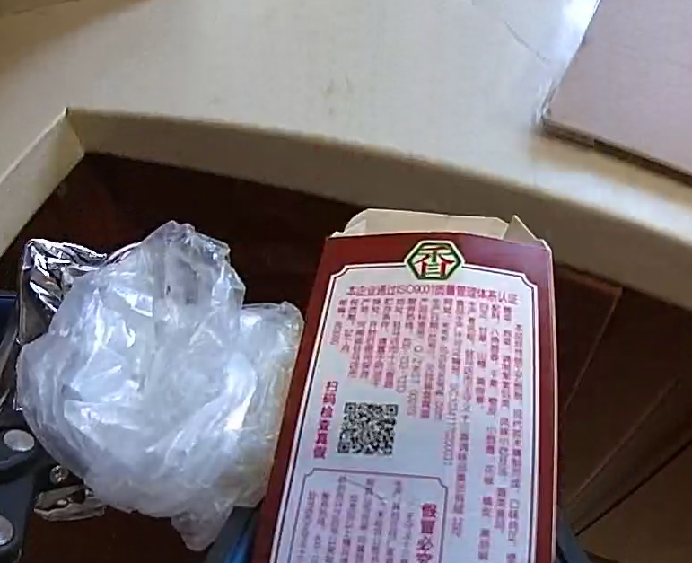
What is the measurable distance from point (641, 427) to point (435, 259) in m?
0.301

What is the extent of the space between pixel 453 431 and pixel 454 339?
21mm

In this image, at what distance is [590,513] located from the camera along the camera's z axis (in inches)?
20.53

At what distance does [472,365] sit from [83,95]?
33.5cm

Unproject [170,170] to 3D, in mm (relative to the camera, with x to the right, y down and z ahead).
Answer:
(-112, -73, 335)

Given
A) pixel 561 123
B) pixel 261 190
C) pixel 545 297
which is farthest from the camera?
pixel 261 190

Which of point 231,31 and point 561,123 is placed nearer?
point 561,123

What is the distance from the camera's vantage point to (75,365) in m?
0.098

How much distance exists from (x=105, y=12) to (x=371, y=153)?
1.163 feet

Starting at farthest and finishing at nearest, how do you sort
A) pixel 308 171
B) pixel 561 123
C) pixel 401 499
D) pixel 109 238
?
pixel 109 238
pixel 308 171
pixel 561 123
pixel 401 499

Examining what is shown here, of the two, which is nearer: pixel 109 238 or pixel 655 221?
pixel 655 221

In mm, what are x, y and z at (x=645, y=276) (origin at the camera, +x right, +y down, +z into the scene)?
(127, -6, 211)

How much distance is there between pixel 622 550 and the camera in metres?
0.582

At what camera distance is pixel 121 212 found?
41.0cm

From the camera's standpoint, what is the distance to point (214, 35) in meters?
0.342

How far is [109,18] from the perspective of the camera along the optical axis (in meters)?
0.413

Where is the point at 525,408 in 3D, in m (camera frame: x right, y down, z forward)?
(0.035, 0.024, 0.102)

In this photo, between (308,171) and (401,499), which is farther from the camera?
(308,171)

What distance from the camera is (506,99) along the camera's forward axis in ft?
0.837

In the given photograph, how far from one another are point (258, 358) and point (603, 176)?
0.176 metres

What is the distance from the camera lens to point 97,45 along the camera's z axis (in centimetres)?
38.0

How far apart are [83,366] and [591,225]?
0.630ft

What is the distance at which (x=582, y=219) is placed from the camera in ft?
0.690
